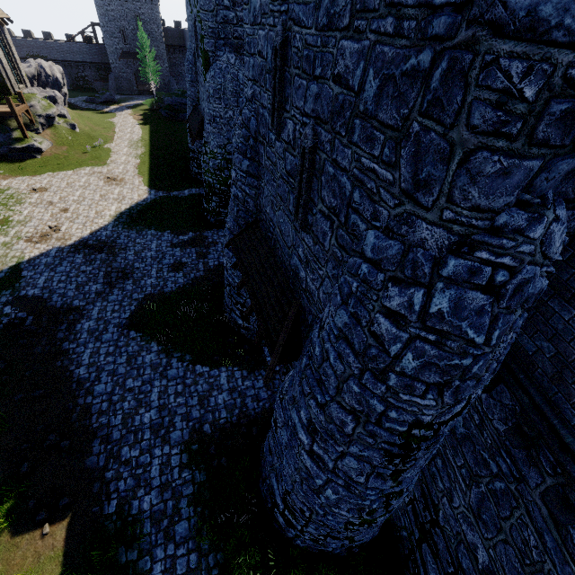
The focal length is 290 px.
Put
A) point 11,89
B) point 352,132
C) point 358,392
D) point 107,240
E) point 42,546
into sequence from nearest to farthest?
1. point 352,132
2. point 358,392
3. point 42,546
4. point 107,240
5. point 11,89

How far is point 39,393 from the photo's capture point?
37.0ft

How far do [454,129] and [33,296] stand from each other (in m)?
19.0

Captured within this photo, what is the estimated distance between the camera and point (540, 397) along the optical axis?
13.4 feet

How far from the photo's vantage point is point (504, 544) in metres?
5.22

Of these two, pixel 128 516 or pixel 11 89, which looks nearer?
pixel 128 516

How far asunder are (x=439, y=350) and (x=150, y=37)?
71543mm

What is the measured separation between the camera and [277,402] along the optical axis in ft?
26.2

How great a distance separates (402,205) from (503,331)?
74.1 inches

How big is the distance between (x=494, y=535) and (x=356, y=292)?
5561 millimetres

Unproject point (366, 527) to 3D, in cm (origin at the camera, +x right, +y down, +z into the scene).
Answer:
(190, 581, 695)

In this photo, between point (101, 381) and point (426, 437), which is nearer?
point (426, 437)

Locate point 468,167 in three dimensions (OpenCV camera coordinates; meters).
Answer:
(1.72, -1.14, 2.73)

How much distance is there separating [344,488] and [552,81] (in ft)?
22.3

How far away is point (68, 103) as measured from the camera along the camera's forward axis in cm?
4272

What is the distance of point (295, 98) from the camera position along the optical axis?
6.00 metres

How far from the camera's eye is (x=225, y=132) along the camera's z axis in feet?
61.2

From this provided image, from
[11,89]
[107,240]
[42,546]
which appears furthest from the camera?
[11,89]

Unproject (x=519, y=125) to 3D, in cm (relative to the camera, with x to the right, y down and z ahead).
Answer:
(193, -135, 239)

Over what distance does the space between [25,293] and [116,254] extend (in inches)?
191

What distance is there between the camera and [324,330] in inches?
219

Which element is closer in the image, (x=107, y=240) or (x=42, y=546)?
(x=42, y=546)

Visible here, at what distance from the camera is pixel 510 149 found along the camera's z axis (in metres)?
2.51
